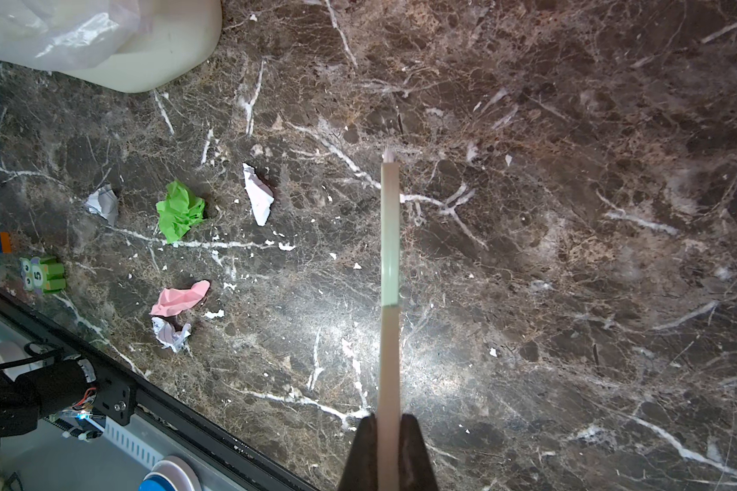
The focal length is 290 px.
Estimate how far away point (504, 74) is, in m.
0.235
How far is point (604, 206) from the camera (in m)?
0.225
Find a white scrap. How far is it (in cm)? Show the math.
Position in the image: (260, 194)
Opposite edges: (251, 166), (267, 218)
Apparent span = √((267 − 251)² + (218 − 166)²) = 54 px
Real span ≈ 5.6 cm
Depth = focal length × real span / apparent span = 290 × 5.6 / 54 = 30.1 cm
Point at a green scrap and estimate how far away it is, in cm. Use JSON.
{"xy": [180, 210], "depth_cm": 32.7}
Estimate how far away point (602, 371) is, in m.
0.238
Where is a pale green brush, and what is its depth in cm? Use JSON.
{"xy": [389, 410], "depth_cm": 8.5}
